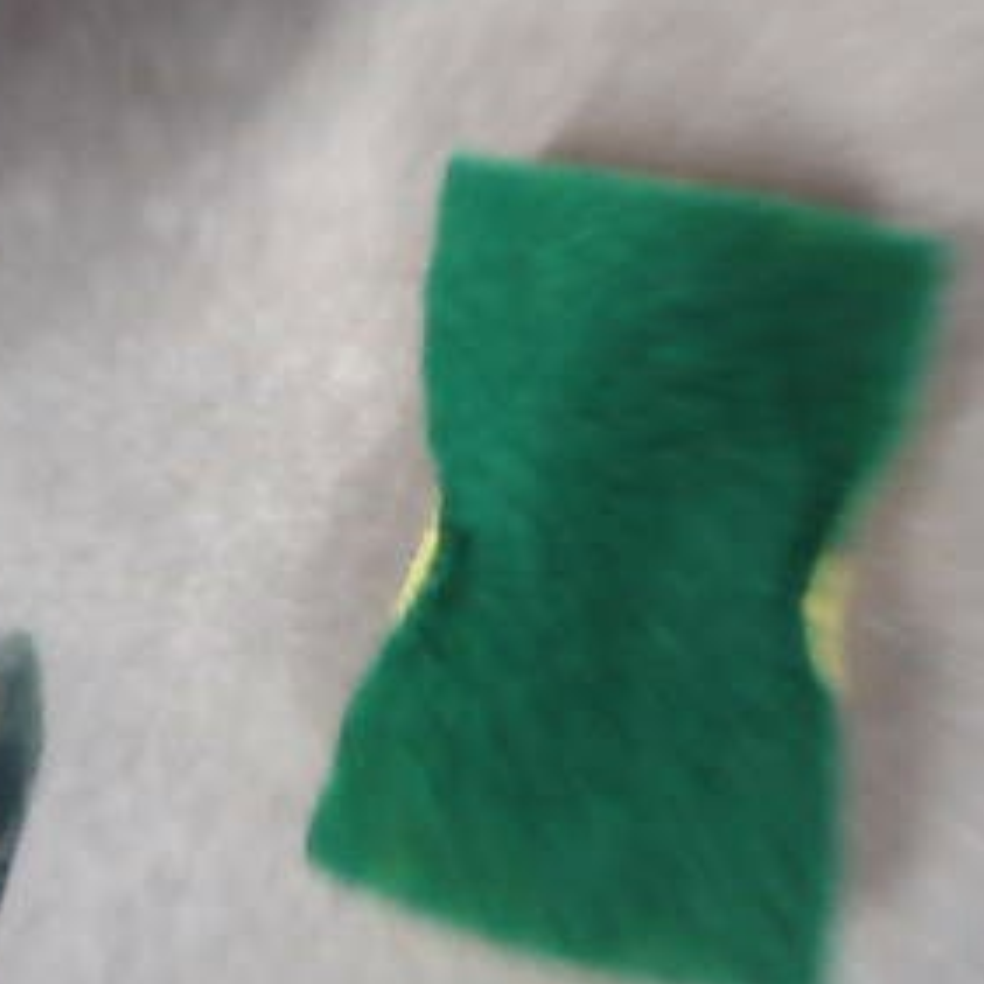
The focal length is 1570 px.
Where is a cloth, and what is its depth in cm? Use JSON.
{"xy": [632, 565], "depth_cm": 20.6}
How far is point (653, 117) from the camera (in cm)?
24.6
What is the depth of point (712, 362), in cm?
20.7
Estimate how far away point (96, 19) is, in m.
0.26
